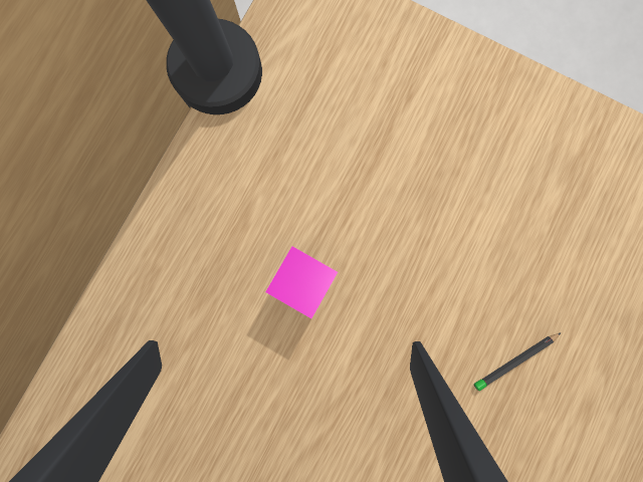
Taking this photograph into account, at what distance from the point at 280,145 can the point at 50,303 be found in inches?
15.76

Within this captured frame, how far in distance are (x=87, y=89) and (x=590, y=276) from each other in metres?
0.545

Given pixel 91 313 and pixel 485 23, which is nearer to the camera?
pixel 91 313

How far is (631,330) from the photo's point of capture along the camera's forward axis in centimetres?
33.0

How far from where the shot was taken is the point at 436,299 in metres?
0.331

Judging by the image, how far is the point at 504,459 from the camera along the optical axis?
31.9 cm

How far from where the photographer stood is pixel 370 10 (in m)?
0.358

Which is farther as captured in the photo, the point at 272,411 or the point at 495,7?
the point at 495,7

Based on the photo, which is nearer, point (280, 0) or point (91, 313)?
point (91, 313)

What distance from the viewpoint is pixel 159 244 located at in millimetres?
334

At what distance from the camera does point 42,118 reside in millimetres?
335

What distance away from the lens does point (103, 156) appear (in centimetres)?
43.3

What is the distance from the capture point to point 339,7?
35.8 centimetres

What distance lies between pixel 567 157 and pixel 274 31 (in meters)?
0.322

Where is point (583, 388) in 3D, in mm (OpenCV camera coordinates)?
(246, 139, 325)

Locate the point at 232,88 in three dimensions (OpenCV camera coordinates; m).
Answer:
(-0.084, -0.145, 0.328)

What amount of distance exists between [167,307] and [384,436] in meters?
0.236
